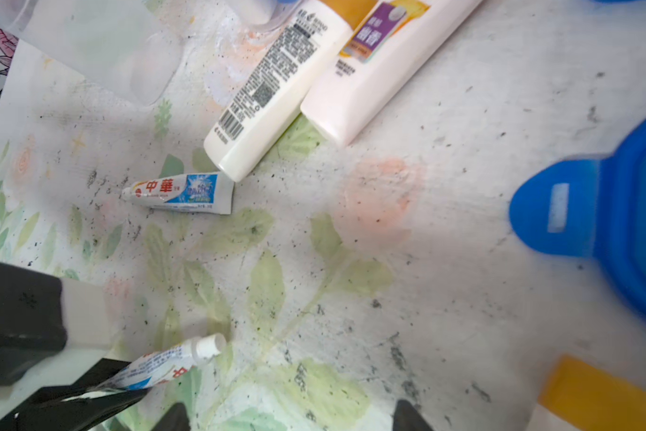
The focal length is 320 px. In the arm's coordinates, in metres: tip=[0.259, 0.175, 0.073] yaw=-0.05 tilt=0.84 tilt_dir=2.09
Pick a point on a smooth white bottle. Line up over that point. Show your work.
Smooth white bottle: at (264, 108)
Spot straight below the gripper: (363, 376)
Offset right in the picture ≈ -0.044 m
Offset up in the picture ≈ 0.134 m
Picture right, in the arm's axes = (cos(yaw), sin(yaw)) = (cos(-0.05), sin(-0.05)) = (0.999, -0.050)
Picture up, in the arm's axes = (-sin(yaw), cos(yaw)) = (0.050, 0.999)
Move = offset right * picture right + offset up * picture up = -0.044 * (0.999, -0.050) + 0.134 * (0.050, 0.999) = (-0.037, 0.136) m
Target = tip + move = (0.259, 0.175) + (-0.037, 0.136) = (0.222, 0.311) m
Distance to move = sqrt((-0.037)^2 + 0.136^2) = 0.141 m
Lined up before the move (within 0.02 m)? 0.141 >= 0.02, so no
